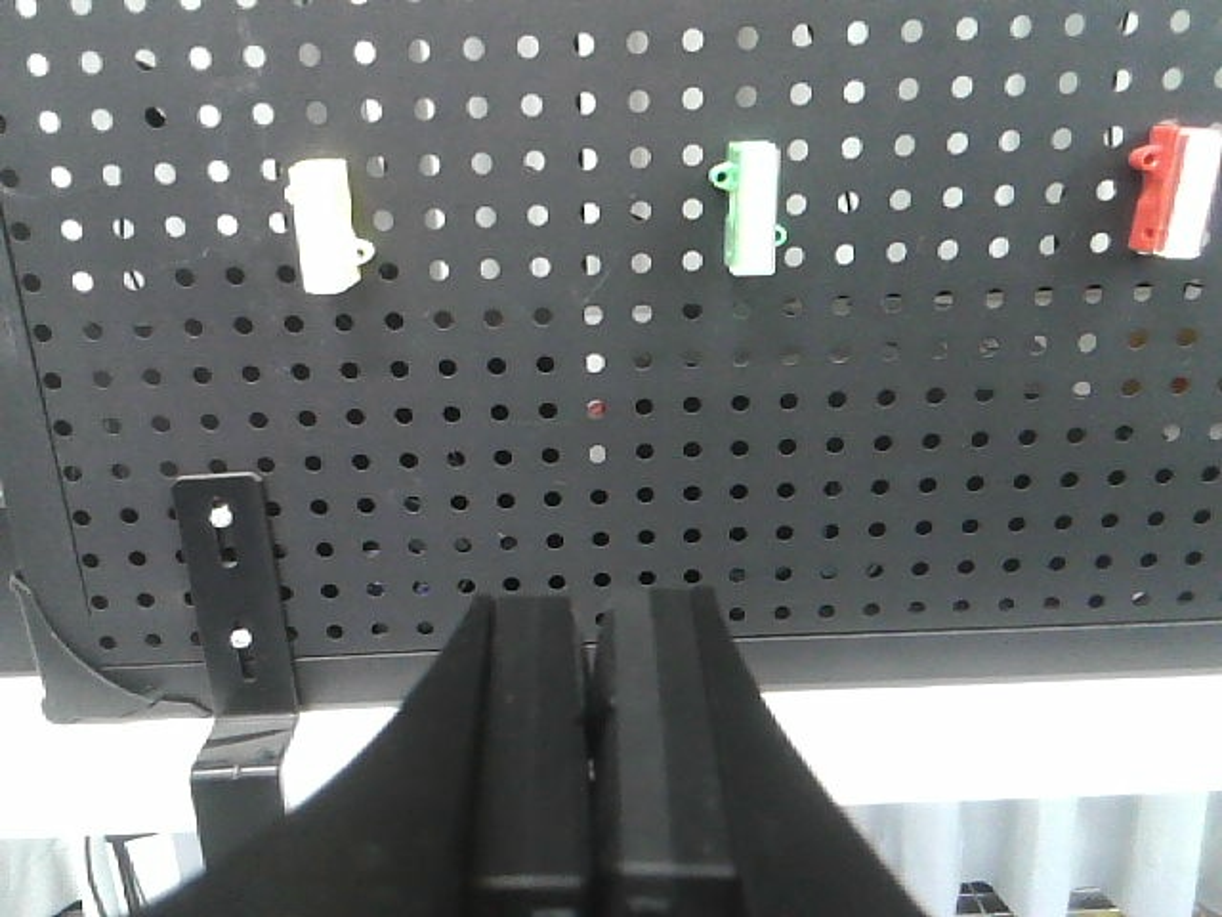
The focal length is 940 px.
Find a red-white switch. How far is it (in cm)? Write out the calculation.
Position in the image: (1173, 188)
Endpoints: (1175, 123), (1175, 258)
Apparent size = 258 - 123 = 135 px
Physical size ≈ 4.0 cm
Depth = focal length · physical size / apparent size = 940 · 4.0 / 135 = 27.9 cm
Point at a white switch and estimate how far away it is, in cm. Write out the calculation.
Position in the image: (327, 226)
Endpoints: (316, 159), (343, 290)
Apparent size = √((343 - 316)² + (290 - 159)²) = 134 px
Physical size ≈ 3.8 cm
Depth = focal length · physical size / apparent size = 940 · 3.8 / 134 = 26.7 cm
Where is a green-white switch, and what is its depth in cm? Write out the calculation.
Position in the image: (755, 207)
Endpoints: (743, 142), (752, 276)
Apparent size = √((752 - 743)² + (276 - 142)²) = 134 px
Physical size ≈ 3.9 cm
Depth = focal length · physical size / apparent size = 940 · 3.9 / 134 = 27.4 cm
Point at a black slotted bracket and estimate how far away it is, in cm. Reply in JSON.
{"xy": [233, 593], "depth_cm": 33.2}
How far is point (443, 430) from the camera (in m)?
0.317
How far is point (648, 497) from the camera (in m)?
0.331
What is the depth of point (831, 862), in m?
0.067
